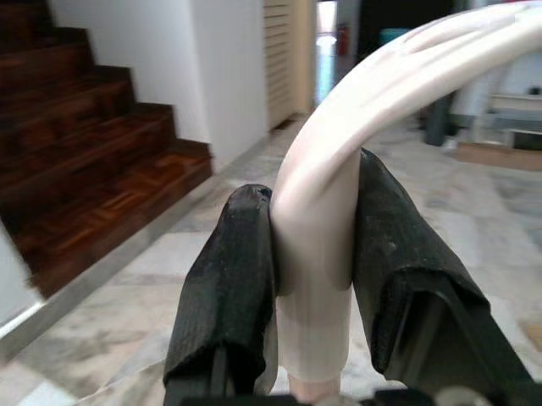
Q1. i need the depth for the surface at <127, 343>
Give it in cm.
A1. 93.6

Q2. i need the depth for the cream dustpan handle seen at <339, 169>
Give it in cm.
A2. 6.4

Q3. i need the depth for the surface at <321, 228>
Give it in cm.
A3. 6.9

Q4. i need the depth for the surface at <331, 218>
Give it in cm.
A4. 6.8

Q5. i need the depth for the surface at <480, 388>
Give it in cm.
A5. 7.7

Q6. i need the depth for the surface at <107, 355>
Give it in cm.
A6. 91.1

